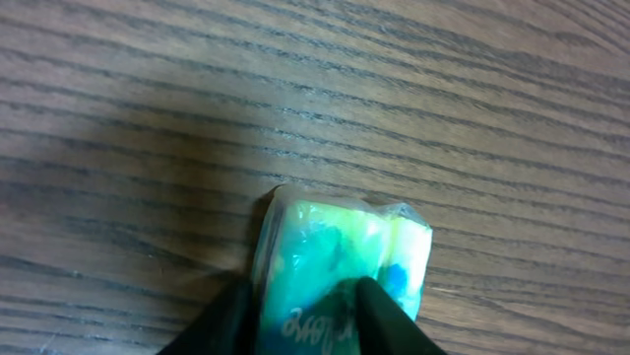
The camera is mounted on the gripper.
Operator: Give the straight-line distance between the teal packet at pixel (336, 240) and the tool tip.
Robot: Around 2.3 cm to the teal packet at pixel (336, 240).
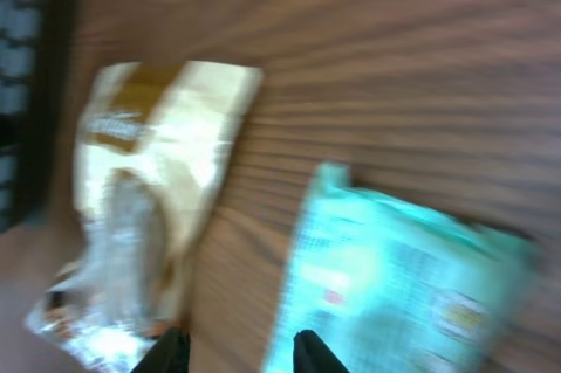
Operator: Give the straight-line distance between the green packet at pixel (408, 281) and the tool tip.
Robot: Around 5.3 cm to the green packet at pixel (408, 281).
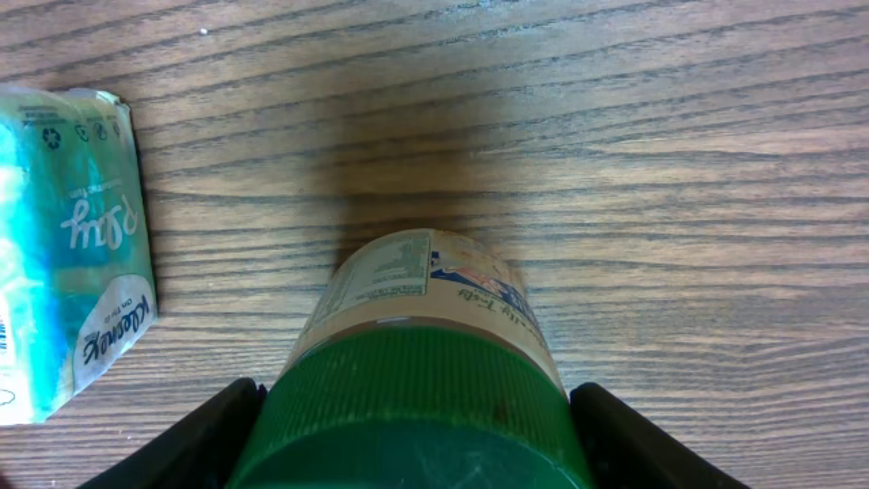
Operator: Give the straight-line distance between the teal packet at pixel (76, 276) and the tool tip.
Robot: Around 9.0 cm to the teal packet at pixel (76, 276).
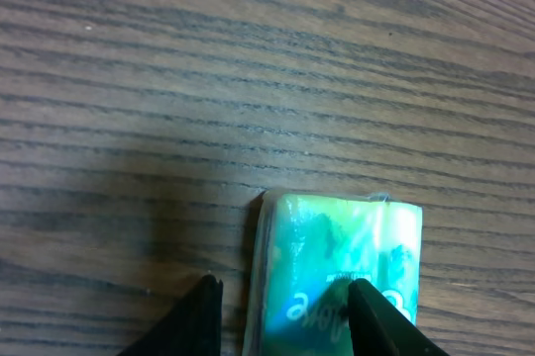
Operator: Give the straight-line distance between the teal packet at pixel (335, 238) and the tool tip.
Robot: Around 2.1 cm to the teal packet at pixel (335, 238).
